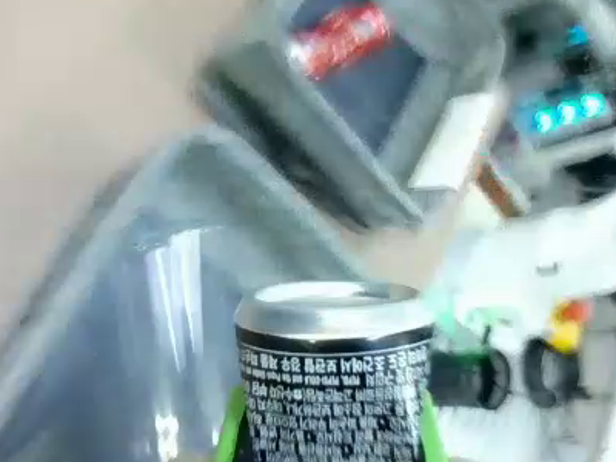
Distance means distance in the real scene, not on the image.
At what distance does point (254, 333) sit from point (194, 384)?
305 millimetres

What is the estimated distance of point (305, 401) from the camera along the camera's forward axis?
0.12 meters

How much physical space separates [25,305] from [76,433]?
0.10 m

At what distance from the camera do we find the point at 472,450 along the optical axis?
761 mm

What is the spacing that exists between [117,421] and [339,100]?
357 mm

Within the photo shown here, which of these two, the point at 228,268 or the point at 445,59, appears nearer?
the point at 228,268

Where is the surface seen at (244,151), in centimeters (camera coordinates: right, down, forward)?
(-4.0, -5.0, 34.6)

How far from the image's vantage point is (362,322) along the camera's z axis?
0.12 metres

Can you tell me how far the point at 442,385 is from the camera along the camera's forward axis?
70.7 cm

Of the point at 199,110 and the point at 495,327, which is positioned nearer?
the point at 199,110

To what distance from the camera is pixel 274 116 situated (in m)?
0.44

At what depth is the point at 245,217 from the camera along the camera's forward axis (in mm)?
401

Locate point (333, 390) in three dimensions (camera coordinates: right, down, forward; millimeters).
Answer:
(6, 34, 117)

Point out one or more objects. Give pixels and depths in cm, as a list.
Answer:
- dark blue-black metal drink can (334, 358): 11.7 cm

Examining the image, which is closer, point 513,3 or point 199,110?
point 199,110

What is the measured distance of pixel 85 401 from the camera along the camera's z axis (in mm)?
353

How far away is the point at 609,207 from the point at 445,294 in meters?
0.26

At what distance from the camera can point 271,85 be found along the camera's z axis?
0.41 metres
